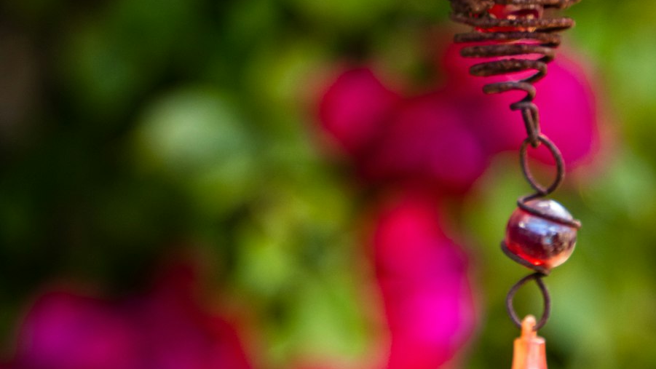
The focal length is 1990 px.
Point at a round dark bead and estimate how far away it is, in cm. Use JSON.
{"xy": [540, 234], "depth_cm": 48.6}
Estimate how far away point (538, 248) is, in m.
0.486
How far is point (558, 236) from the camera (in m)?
0.486
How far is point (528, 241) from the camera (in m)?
0.487
